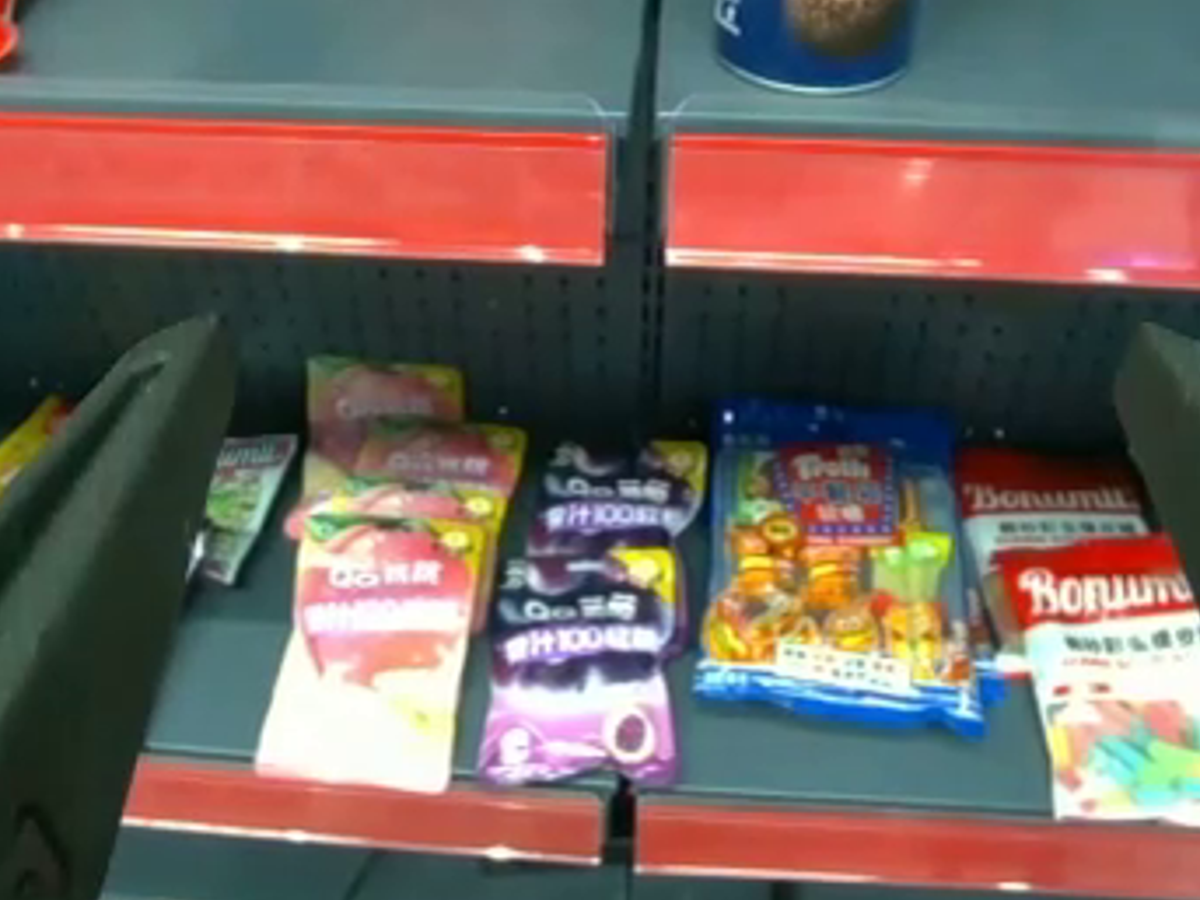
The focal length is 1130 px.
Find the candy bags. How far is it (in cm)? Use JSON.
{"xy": [526, 635], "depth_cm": 68.5}
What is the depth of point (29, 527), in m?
0.096
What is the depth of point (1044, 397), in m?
0.801
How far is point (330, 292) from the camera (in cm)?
76.9
